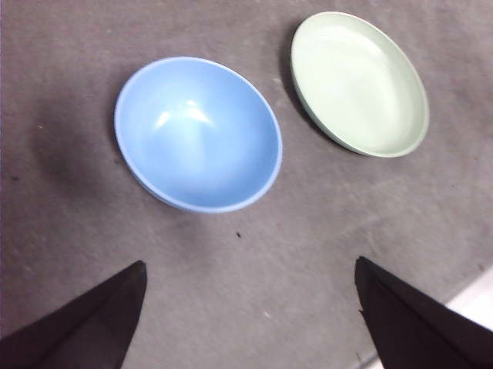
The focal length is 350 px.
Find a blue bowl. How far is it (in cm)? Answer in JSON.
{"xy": [199, 134], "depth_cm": 33.0}
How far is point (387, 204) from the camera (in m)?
0.41
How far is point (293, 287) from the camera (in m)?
0.33
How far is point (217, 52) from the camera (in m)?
0.38
